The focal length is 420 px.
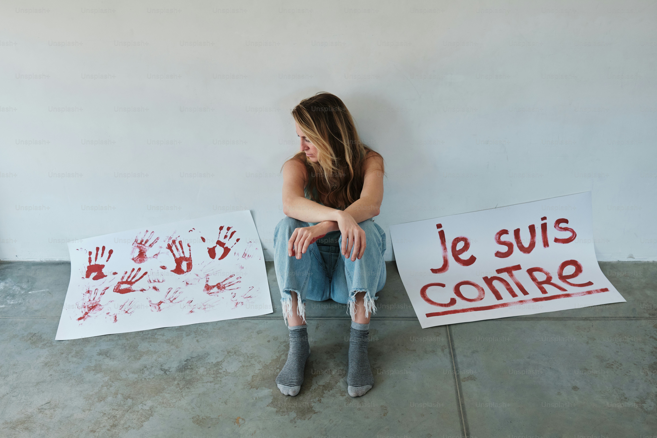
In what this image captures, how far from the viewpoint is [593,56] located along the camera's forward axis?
1844 millimetres

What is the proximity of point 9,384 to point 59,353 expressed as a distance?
0.61 feet

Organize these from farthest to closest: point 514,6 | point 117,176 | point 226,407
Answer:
point 117,176
point 514,6
point 226,407

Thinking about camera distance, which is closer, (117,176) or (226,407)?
(226,407)

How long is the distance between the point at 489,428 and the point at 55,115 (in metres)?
2.28

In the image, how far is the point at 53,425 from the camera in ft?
4.42

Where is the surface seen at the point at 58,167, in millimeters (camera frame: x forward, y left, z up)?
(2127, 1373, 262)

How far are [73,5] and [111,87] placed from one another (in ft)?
1.19

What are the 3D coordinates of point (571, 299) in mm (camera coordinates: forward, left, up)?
(1863, -1083, -361)

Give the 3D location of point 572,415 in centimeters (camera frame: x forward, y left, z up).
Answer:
(132, -77, -62)

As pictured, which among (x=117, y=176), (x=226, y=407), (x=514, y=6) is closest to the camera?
(x=226, y=407)

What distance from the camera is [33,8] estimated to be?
186 centimetres

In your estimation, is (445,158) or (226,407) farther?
(445,158)

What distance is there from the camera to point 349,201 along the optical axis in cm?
186

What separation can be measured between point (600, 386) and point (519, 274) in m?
0.65

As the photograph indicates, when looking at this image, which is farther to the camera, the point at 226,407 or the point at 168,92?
the point at 168,92

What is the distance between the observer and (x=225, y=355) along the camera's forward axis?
1.63 metres

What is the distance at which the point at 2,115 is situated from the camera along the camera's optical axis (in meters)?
2.04

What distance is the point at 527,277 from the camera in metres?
1.99

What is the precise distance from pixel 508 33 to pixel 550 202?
845mm

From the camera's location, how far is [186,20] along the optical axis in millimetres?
1841

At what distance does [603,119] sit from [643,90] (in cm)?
19

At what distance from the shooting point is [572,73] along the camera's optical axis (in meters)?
1.87
